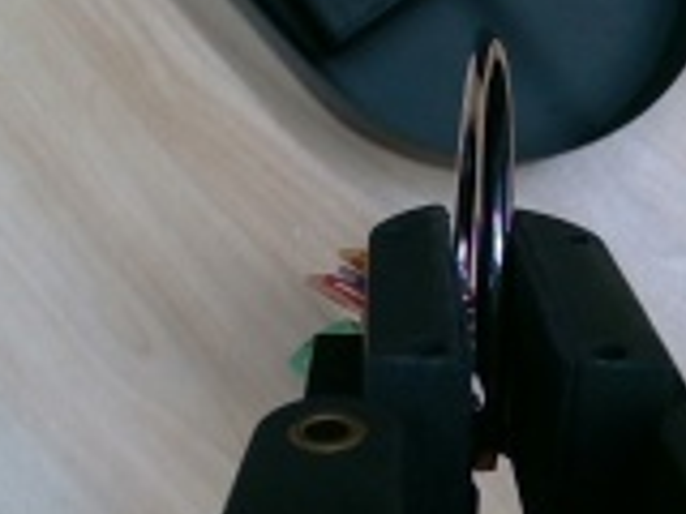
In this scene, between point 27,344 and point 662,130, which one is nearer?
point 27,344

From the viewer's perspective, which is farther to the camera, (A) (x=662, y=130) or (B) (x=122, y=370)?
(A) (x=662, y=130)

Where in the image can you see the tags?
(336, 293)

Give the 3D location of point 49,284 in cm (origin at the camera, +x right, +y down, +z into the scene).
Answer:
(-9.1, 0.9, 29.7)

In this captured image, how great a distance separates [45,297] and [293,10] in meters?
0.119

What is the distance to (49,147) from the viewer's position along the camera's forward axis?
0.979 ft

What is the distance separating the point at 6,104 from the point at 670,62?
0.217 m

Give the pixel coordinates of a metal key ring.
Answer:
(486, 139)

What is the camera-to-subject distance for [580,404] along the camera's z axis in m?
0.074

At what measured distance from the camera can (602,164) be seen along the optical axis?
0.320 meters

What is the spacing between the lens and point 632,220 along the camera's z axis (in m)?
0.321

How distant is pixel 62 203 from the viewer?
0.298m

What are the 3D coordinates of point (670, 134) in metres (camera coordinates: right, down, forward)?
(0.116, -0.043, 0.323)

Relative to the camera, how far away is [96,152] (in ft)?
0.984

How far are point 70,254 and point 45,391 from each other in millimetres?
43

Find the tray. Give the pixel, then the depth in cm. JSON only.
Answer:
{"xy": [640, 2], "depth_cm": 32.0}

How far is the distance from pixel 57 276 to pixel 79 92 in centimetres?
5.9

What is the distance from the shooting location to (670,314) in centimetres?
32.2

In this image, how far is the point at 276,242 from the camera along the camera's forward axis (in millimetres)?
306
